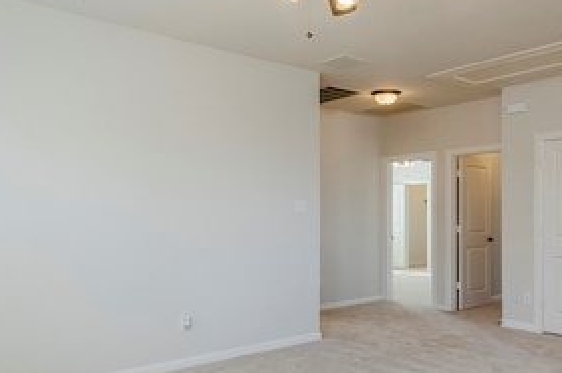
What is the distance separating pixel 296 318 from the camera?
5.09m

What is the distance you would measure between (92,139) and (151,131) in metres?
0.48

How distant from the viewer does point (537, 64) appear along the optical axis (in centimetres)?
487

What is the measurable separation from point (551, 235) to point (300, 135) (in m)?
2.81

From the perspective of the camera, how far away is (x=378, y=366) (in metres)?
4.26

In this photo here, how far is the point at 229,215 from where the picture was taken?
4.73 m

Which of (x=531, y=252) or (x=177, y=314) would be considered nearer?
(x=177, y=314)

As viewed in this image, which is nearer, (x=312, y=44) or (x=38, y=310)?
(x=38, y=310)

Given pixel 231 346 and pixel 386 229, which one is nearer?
pixel 231 346

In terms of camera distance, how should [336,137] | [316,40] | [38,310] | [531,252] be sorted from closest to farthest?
1. [38,310]
2. [316,40]
3. [531,252]
4. [336,137]

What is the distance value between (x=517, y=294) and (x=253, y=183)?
10.4 ft

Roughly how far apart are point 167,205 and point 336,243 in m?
3.25

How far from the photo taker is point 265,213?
196 inches

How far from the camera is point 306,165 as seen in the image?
5.31 meters

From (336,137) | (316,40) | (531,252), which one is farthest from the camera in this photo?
(336,137)

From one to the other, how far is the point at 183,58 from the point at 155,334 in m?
2.26

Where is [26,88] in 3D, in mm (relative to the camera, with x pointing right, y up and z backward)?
(-1721, 657, -3735)

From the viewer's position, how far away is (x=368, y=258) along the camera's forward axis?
7.38 m

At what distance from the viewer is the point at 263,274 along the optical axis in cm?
491

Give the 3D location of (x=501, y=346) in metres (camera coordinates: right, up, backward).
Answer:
(2.09, -1.52, -4.83)

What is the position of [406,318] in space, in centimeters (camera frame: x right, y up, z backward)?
(151, -160, -619)

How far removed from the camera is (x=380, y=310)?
6688 mm

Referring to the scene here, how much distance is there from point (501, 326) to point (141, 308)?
389 centimetres
